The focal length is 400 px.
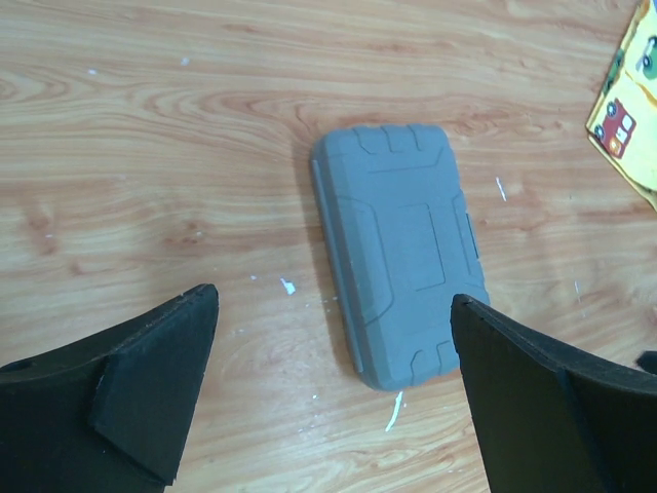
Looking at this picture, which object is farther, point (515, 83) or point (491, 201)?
point (515, 83)

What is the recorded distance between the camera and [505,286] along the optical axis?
401mm

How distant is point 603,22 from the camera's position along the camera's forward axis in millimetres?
547

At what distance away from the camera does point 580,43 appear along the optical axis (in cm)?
51.8

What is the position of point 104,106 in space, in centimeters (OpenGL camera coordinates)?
(-16.3, 10.1, -28.0)

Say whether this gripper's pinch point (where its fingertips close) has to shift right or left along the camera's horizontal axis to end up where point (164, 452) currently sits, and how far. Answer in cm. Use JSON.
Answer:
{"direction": "left", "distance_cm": 4.5}

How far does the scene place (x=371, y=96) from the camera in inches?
14.65

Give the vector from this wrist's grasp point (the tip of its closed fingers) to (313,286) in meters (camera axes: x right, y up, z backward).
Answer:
(-0.016, -0.010, -0.172)

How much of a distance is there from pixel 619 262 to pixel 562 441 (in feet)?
1.66

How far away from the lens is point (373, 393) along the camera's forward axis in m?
0.33

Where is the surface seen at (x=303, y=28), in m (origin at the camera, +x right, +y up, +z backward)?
(-0.028, 0.197, -0.354)

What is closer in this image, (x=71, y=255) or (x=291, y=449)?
(x=71, y=255)

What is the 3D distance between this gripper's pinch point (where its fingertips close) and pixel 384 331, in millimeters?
145

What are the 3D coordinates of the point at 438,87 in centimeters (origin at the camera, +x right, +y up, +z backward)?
(10.6, 16.6, -40.7)

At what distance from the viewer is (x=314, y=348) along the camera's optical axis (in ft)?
1.03

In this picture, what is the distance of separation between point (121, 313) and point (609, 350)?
493 millimetres

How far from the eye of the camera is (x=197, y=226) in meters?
0.29

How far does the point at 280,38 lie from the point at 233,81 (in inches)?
2.48

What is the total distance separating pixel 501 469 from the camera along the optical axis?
102mm

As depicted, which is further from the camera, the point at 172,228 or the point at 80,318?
the point at 172,228

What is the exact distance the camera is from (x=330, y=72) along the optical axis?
1.175 ft

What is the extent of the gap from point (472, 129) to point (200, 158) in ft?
0.91

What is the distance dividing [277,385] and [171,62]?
0.846ft

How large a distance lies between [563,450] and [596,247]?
475 mm

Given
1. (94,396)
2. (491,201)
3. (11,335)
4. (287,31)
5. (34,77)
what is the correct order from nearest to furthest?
(94,396)
(11,335)
(34,77)
(287,31)
(491,201)

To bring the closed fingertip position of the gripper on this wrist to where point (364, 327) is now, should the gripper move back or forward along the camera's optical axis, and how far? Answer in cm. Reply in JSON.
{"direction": "forward", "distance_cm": 13.8}

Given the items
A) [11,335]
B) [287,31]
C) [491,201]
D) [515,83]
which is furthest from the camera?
[515,83]
